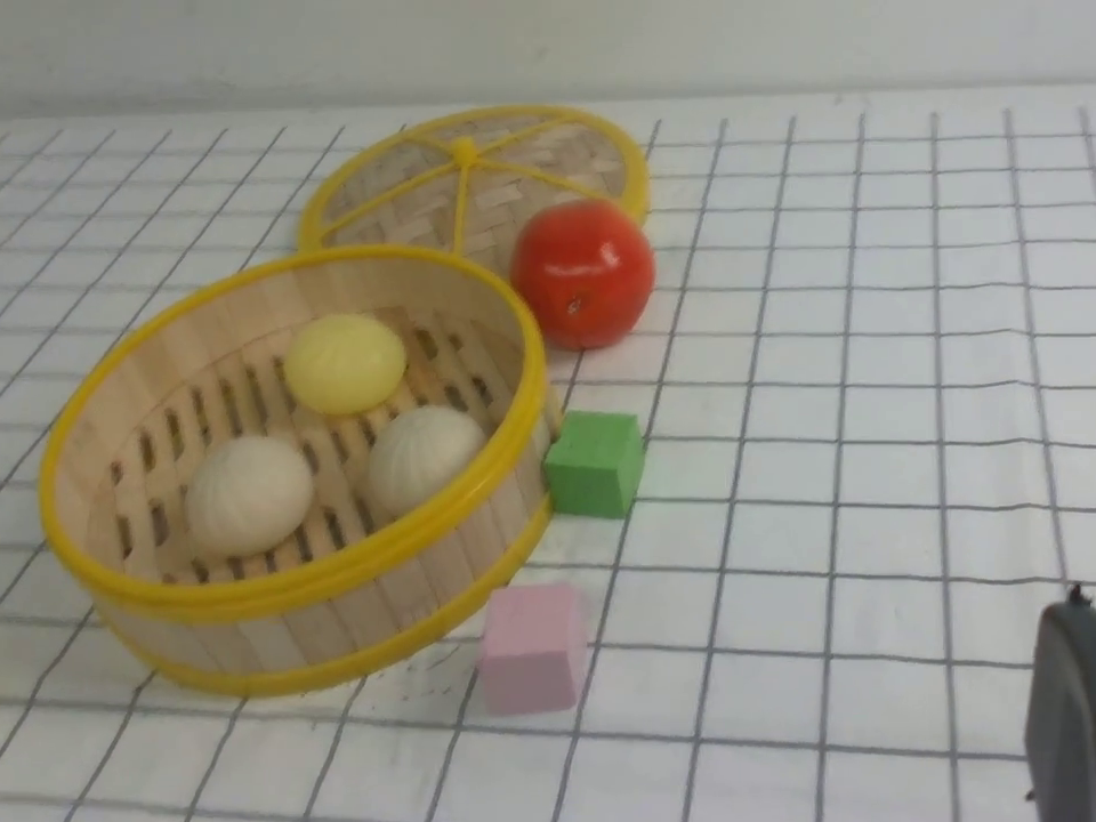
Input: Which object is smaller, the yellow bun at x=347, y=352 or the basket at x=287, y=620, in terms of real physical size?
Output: the yellow bun
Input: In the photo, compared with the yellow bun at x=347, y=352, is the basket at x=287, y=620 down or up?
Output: down
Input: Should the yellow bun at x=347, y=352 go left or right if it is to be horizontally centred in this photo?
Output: right
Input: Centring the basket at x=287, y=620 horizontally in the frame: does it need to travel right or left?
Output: right
